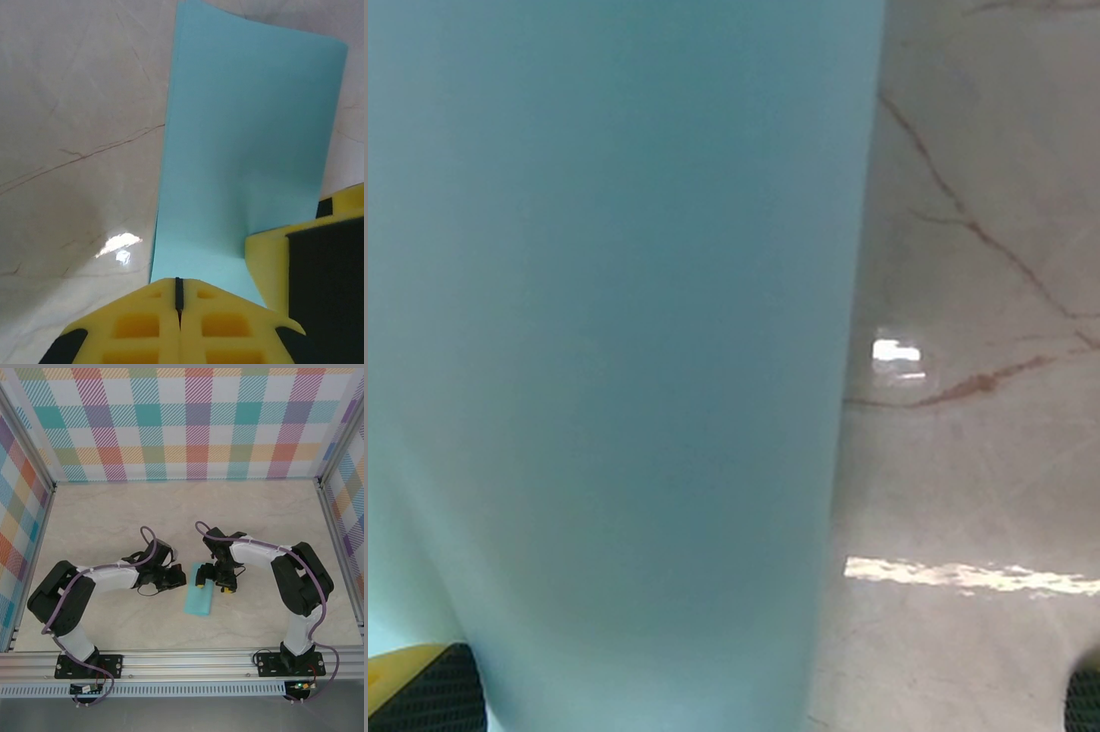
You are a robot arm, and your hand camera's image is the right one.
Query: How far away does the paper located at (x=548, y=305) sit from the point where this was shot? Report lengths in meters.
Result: Roughly 0.076 m
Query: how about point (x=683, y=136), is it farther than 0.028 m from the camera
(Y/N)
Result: Y
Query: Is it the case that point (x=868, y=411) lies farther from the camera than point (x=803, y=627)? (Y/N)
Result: N
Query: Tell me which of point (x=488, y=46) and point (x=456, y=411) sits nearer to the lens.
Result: Point (x=488, y=46)
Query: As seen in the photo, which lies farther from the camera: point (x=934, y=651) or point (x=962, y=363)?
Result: Point (x=934, y=651)
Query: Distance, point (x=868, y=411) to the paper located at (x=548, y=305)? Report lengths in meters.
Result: Roughly 0.032 m
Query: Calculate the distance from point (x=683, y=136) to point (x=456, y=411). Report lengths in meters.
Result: Roughly 0.042 m
